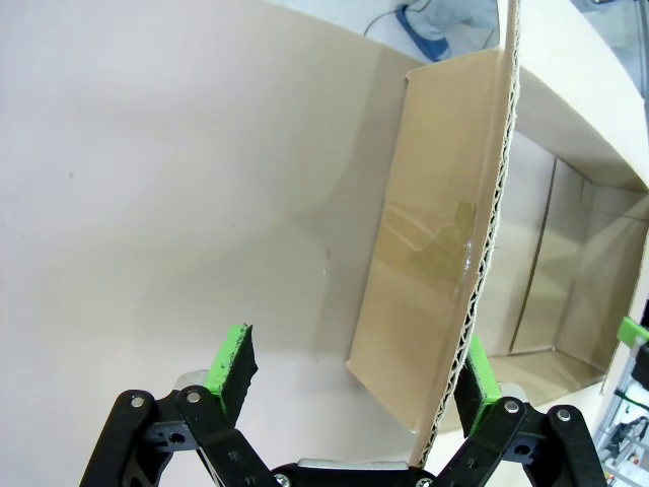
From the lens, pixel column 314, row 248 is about 27 cm away.
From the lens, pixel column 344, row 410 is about 30 cm away.
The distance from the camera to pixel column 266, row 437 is 28 cm.
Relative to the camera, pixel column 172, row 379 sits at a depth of 24 cm.
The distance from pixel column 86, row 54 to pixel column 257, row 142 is 14 cm.
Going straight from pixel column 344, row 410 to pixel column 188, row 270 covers 18 cm.
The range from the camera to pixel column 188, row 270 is 23 cm.
